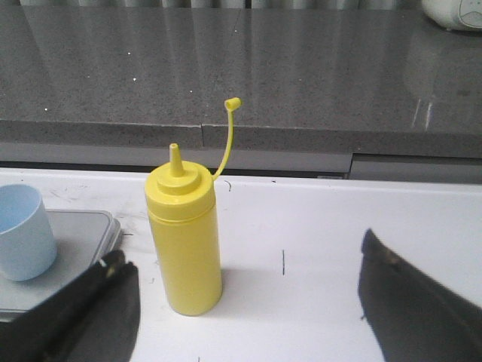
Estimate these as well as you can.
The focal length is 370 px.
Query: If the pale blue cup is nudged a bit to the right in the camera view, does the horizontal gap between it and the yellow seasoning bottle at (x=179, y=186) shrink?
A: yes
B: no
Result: A: yes
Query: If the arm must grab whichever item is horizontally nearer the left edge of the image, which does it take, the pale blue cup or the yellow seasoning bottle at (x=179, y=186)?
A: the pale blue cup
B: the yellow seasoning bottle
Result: A: the pale blue cup
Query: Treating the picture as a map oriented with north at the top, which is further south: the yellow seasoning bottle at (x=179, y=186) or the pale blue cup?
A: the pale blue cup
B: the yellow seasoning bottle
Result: A: the pale blue cup
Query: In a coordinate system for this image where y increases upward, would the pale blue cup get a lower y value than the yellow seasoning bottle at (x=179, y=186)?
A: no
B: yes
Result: B: yes
